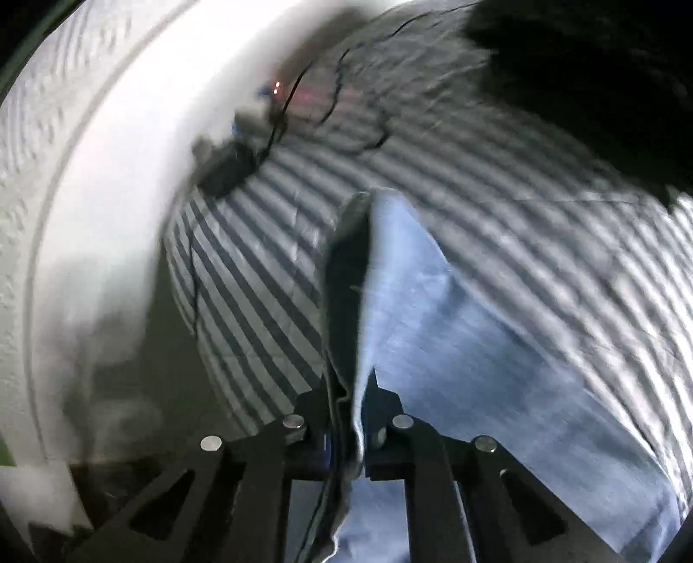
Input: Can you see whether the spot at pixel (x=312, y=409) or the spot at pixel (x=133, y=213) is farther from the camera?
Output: the spot at pixel (x=133, y=213)
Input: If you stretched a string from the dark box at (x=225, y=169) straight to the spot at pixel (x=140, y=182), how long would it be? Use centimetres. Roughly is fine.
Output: about 18 centimetres
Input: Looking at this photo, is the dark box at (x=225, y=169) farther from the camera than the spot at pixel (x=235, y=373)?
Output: yes
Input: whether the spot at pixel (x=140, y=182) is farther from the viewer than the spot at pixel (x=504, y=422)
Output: yes
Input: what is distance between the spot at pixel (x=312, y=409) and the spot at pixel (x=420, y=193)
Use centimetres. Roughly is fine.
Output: about 16 centimetres
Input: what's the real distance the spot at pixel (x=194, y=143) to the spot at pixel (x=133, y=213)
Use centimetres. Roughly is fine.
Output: about 14 centimetres
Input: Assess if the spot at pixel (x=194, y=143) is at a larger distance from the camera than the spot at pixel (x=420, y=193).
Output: yes
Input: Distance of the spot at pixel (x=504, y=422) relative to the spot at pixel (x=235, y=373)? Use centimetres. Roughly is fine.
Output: about 20 centimetres
